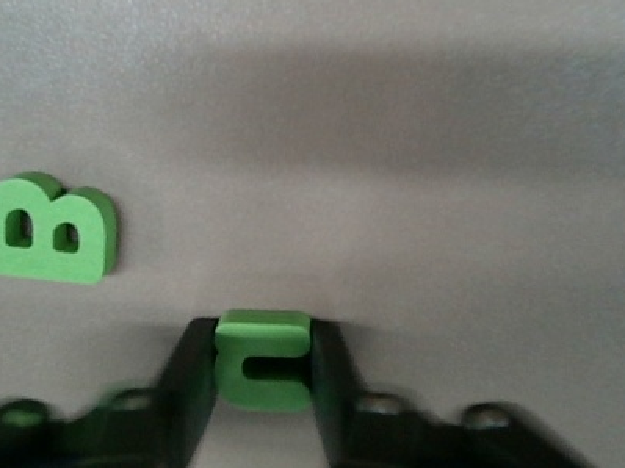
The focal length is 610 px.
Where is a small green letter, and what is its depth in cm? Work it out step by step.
Position in the image: (41, 232)
Edges: (43, 279), (53, 178)
Size in the image = sqrt((53 - 43)^2 + (279 - 178)^2) = 101 px
True size: about 2.5 cm
Distance from the camera = focal length * true size / size in the image = 610 * 2.5 / 101 = 15.1 cm
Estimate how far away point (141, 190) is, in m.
0.15
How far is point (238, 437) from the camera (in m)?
0.16
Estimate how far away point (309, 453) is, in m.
0.16
